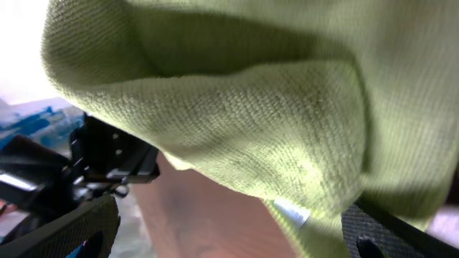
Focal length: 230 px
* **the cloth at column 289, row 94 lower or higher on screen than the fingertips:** higher
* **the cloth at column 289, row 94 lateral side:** right
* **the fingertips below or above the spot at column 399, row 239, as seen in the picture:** above
